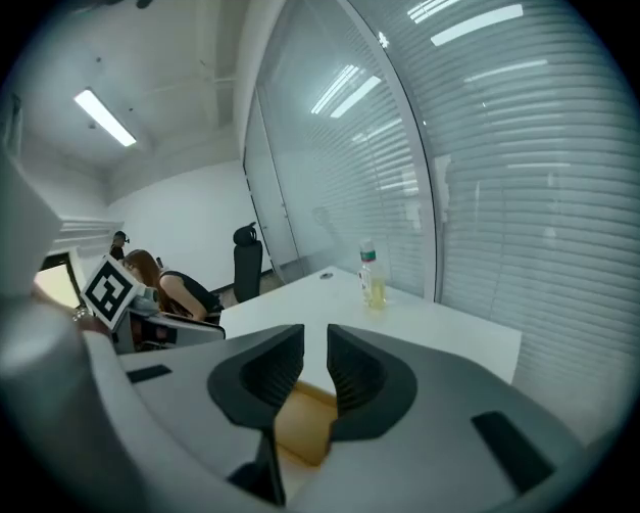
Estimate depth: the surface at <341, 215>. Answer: 667 millimetres.
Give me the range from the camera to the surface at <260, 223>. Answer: 2760 millimetres.
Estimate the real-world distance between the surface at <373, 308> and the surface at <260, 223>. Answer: 2761 millimetres.
